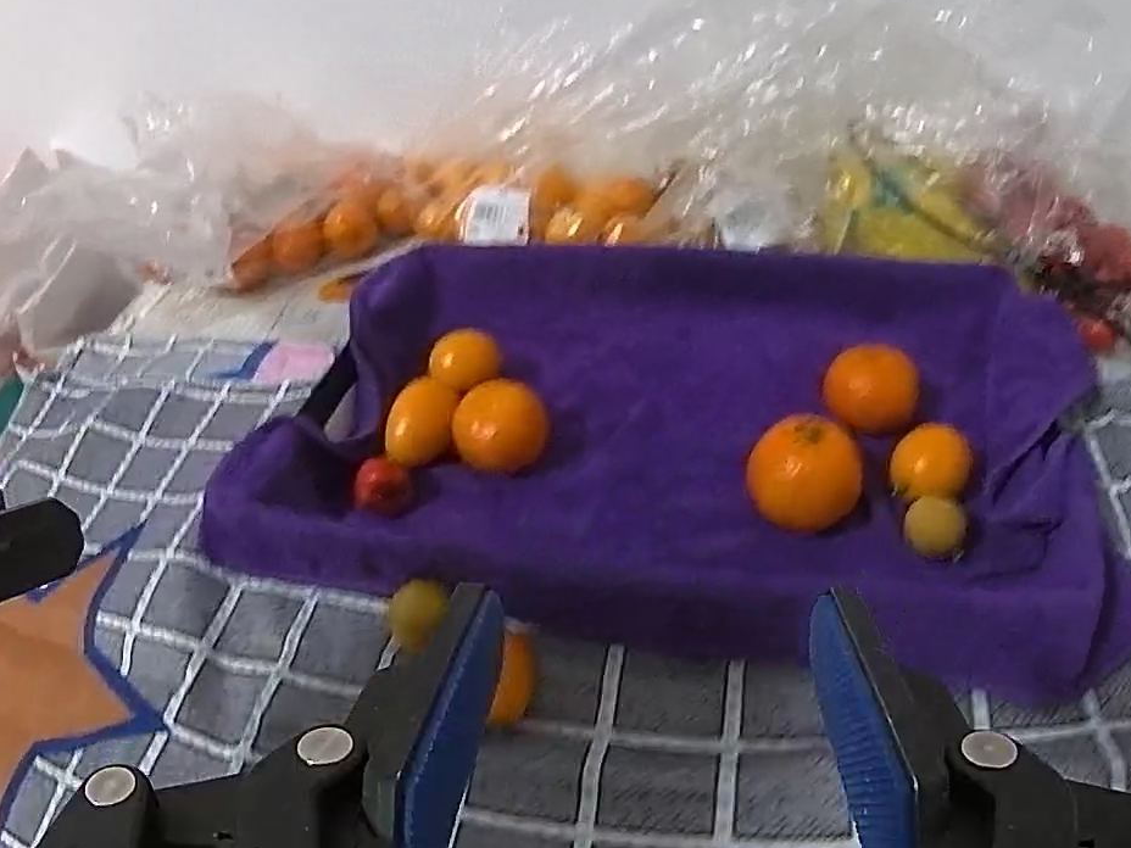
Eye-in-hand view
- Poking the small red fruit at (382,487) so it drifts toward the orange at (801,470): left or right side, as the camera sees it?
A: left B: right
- A
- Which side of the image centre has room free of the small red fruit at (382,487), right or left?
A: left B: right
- B
